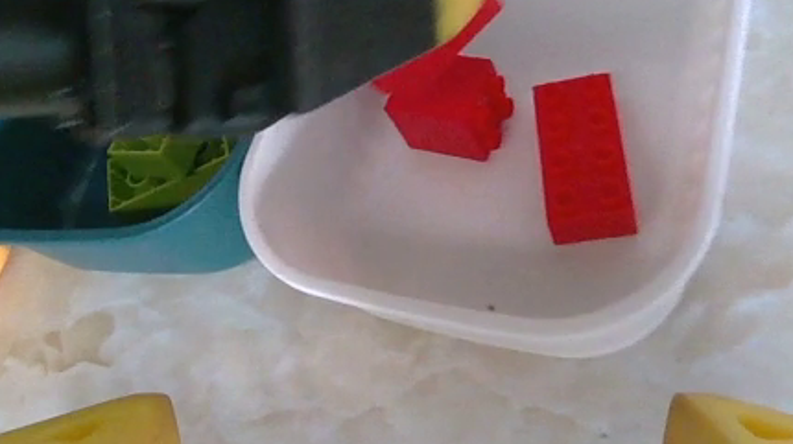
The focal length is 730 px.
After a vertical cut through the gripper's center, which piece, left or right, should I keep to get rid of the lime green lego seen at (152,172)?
right
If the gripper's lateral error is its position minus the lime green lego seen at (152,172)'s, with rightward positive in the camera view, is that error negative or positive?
positive
